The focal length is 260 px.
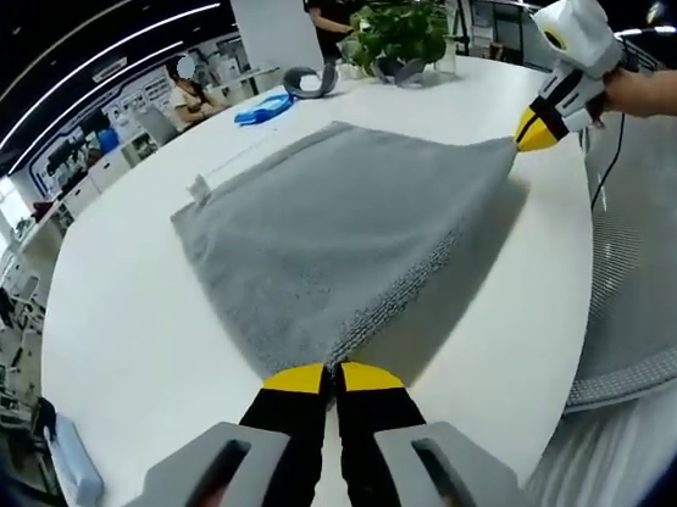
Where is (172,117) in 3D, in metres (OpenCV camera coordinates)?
(-1.338, -1.076, 1.545)

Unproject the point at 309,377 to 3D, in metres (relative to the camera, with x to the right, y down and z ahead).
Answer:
(-0.011, 0.048, 0.091)

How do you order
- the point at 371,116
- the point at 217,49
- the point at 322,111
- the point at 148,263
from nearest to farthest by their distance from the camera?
the point at 148,263, the point at 371,116, the point at 322,111, the point at 217,49

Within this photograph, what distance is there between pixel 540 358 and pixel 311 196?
0.26 m

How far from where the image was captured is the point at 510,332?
150mm

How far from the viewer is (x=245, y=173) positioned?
14.53 inches

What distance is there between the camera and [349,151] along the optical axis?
33.6 cm

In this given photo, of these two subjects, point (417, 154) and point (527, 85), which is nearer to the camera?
point (417, 154)

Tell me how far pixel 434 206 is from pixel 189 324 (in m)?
0.25

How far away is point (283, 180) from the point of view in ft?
1.03

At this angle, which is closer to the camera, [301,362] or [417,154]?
[301,362]

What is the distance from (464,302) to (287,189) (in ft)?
0.74

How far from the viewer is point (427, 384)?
143mm

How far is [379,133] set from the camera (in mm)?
368

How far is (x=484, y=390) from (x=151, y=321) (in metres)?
0.30

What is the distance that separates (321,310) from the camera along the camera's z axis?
0.570ft

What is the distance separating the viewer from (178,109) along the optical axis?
147.6 cm

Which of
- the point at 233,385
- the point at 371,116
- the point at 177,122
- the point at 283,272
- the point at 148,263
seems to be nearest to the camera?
the point at 233,385

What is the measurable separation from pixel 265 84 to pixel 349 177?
12.122ft

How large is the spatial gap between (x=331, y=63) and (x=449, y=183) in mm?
602

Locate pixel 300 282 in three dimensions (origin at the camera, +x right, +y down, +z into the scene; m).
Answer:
(-0.029, 0.022, 0.196)

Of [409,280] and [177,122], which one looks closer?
[409,280]

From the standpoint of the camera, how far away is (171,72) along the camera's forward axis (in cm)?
125.8
